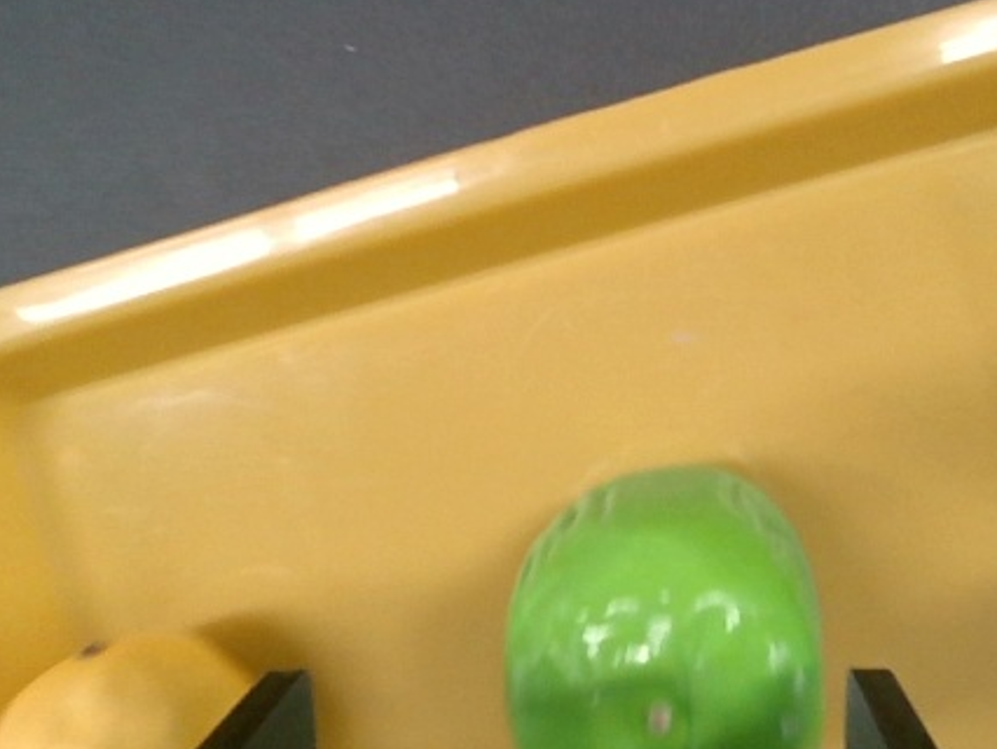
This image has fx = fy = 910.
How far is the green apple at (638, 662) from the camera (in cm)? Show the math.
True size ~ 5.8 cm
Edges: (507, 669), (820, 654)
Size in pixels = sqrt((820 - 507)**2 + (669 - 654)**2) = 313 px
Distance = focal length * true size / size in pixels = 910 * 5.8 / 313 = 16.9 cm
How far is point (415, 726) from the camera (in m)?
0.23
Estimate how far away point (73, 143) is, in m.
0.23
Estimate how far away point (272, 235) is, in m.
0.20
